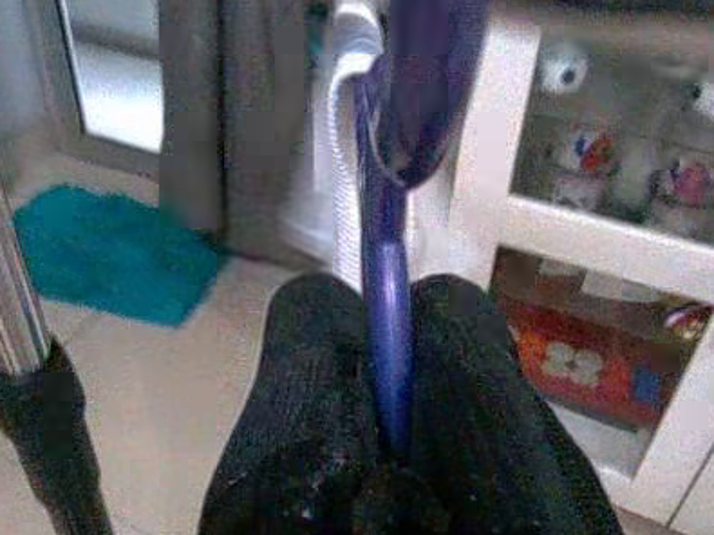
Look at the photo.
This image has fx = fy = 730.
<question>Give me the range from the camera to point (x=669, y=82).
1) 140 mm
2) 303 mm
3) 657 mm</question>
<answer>3) 657 mm</answer>
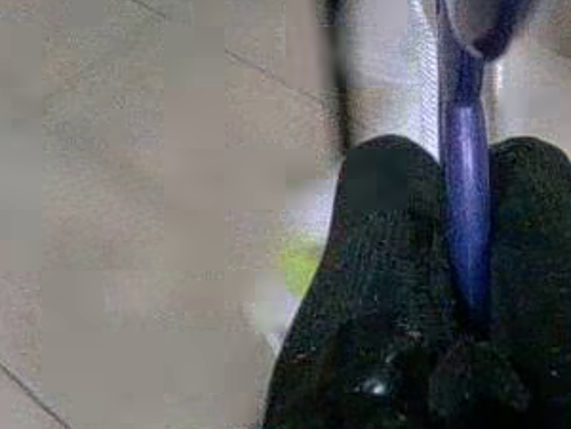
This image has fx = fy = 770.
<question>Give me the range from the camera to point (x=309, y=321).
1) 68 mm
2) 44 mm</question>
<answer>1) 68 mm</answer>
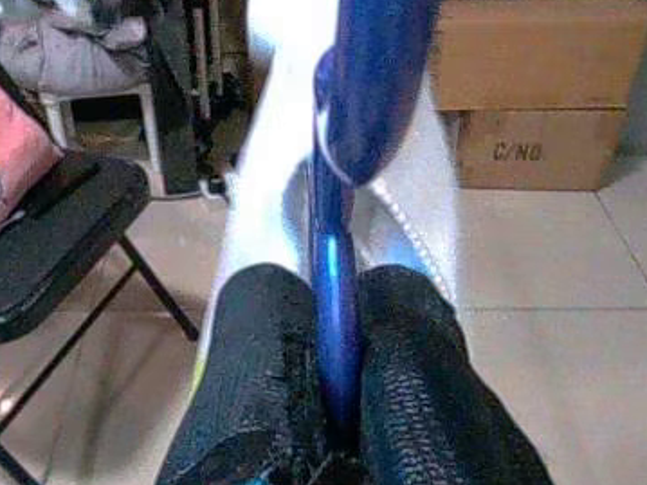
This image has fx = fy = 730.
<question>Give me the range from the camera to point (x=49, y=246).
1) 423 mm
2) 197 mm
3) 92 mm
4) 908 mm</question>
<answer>4) 908 mm</answer>
